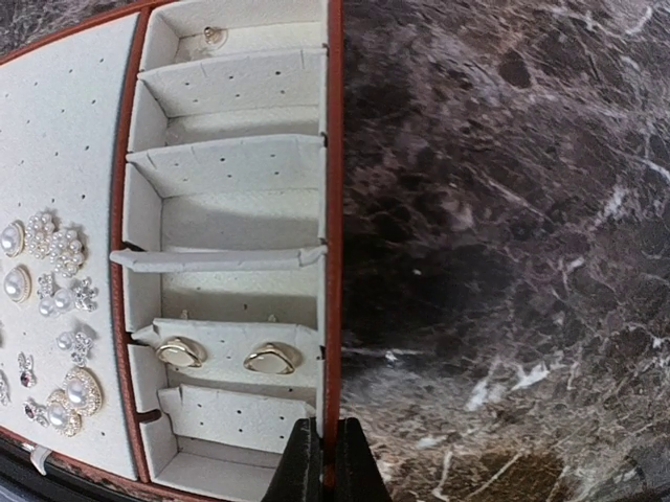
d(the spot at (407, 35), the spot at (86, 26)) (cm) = 11.8
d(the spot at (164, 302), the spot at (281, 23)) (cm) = 9.0
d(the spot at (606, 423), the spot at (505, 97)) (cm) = 18.6
